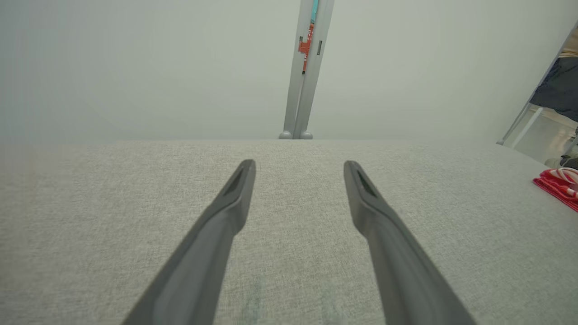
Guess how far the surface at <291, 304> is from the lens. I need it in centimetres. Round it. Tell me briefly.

In this image, the depth of the surface at <291, 304> is roughly 15cm.

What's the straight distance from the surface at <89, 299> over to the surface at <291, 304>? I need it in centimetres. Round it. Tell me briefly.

A string stretched from the surface at <89, 299> to the surface at <291, 304> would measure 13cm.

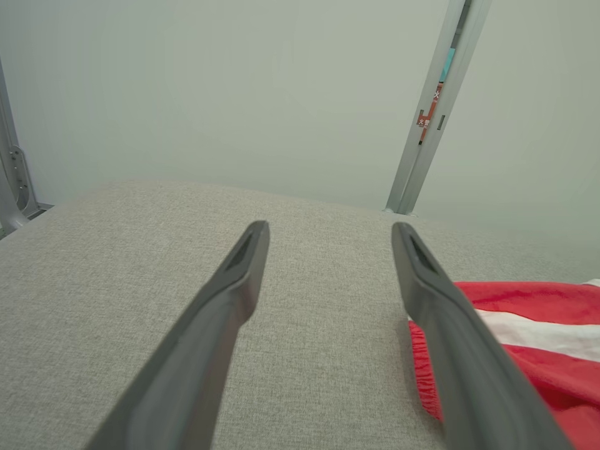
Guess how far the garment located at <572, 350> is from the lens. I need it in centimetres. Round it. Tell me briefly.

In this image, the depth of the garment located at <572, 350> is roughly 22cm.

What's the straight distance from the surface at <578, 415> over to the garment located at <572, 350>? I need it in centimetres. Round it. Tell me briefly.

A string stretched from the surface at <578, 415> to the garment located at <572, 350> would measure 5cm.

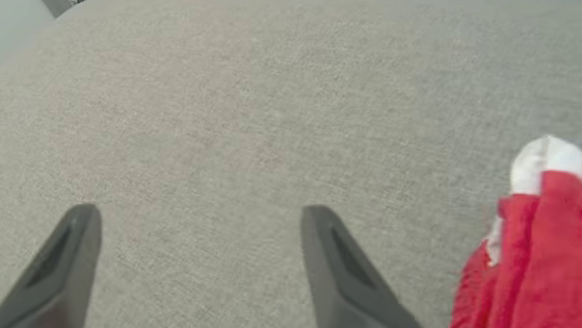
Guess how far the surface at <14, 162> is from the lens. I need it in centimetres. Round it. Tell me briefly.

In this image, the depth of the surface at <14, 162> is roughly 35cm.

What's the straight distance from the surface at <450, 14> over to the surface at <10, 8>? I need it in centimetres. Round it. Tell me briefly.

A string stretched from the surface at <450, 14> to the surface at <10, 8> would measure 84cm.

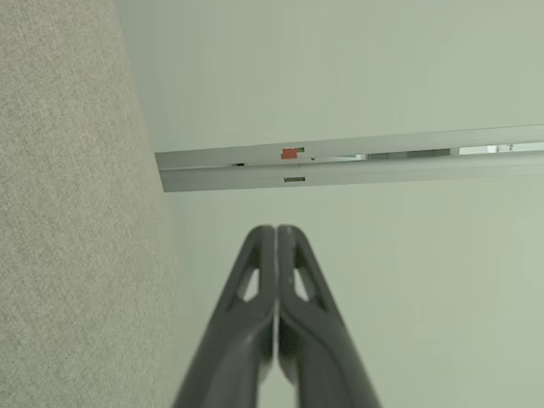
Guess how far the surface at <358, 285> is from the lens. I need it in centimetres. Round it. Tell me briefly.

In this image, the depth of the surface at <358, 285> is roughly 90cm.

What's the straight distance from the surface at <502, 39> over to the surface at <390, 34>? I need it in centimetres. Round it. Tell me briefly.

A string stretched from the surface at <502, 39> to the surface at <390, 34> would measure 16cm.

